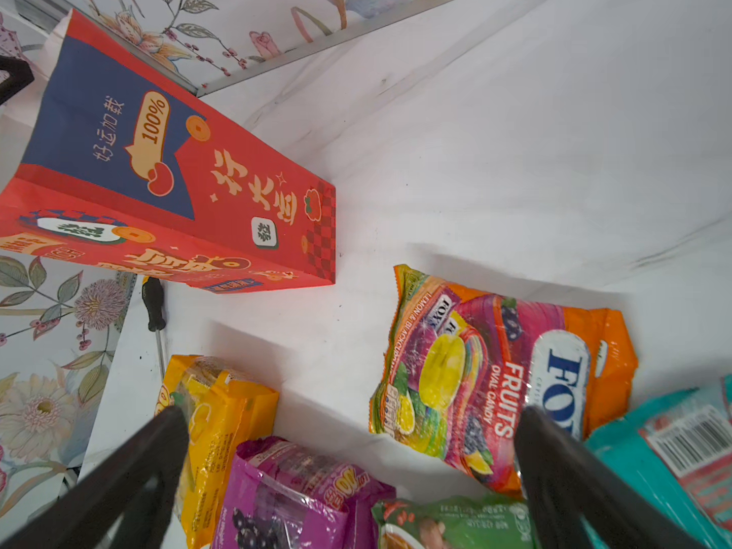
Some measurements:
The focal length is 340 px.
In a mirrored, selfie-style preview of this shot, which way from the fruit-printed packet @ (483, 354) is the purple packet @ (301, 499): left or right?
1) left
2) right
2)
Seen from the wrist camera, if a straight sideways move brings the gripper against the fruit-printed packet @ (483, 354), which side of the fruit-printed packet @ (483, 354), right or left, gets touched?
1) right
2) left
2)
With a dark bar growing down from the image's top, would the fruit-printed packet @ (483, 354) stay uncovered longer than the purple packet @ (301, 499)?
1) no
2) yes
1)
